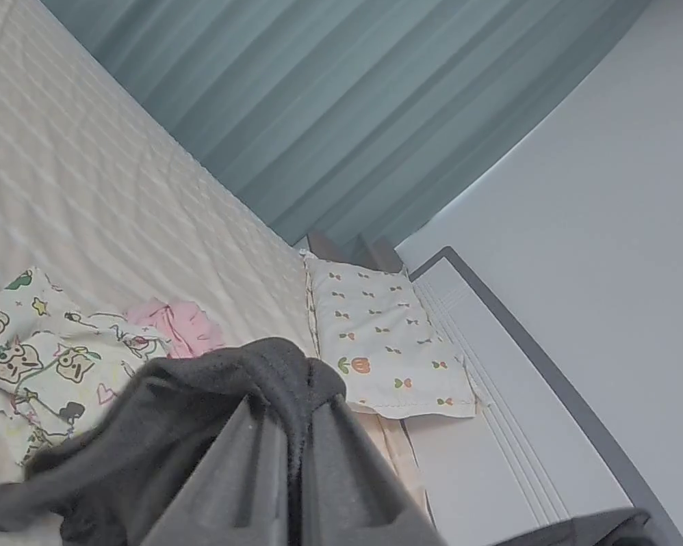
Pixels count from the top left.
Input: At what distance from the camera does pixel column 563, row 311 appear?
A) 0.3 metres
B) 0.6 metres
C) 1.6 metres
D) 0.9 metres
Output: D
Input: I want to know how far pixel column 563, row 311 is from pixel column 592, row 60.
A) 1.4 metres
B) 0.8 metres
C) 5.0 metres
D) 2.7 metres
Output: A
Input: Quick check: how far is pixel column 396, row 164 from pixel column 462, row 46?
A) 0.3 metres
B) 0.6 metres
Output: B
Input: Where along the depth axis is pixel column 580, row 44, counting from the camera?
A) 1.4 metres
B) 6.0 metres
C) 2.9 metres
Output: A
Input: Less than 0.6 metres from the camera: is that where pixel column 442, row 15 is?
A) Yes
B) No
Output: B
